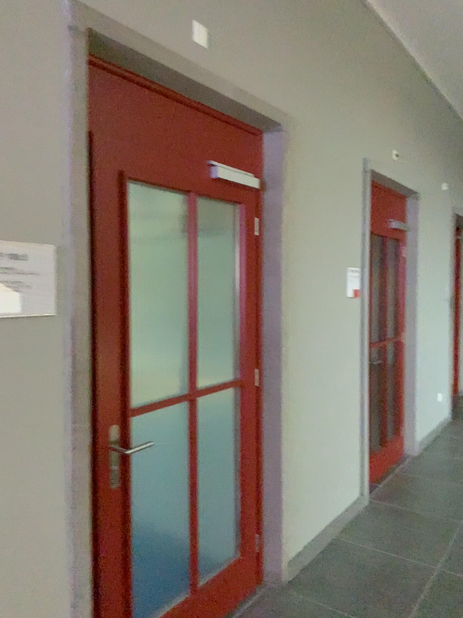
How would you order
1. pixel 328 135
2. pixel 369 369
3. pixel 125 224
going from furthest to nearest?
pixel 369 369 > pixel 328 135 > pixel 125 224

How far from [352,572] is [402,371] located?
221cm

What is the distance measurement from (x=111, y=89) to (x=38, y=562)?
5.17 feet

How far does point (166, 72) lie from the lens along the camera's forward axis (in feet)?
6.34

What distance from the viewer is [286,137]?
2.70 metres

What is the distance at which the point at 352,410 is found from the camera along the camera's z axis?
3.54 m

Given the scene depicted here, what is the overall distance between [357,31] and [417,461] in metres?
3.51

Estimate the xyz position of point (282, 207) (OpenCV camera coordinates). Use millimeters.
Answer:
(270, -495, 2682)

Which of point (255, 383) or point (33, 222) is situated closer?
point (33, 222)

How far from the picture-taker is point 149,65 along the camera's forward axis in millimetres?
1865

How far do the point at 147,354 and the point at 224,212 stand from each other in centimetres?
101

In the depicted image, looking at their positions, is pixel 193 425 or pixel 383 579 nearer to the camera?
pixel 193 425

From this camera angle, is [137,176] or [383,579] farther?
[383,579]

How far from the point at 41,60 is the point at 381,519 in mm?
3298

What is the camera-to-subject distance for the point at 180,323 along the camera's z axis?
2166 mm

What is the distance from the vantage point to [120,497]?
1869 millimetres

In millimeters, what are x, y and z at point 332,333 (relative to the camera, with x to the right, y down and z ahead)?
(657, 198, 3289)

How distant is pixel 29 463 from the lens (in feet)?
4.90

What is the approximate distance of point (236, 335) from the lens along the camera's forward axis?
9.10 feet

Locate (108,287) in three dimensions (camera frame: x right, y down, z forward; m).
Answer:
(-0.43, -0.05, 1.82)

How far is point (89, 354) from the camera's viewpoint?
166cm

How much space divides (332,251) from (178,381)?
1.55 meters

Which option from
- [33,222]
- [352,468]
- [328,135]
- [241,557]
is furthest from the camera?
[352,468]
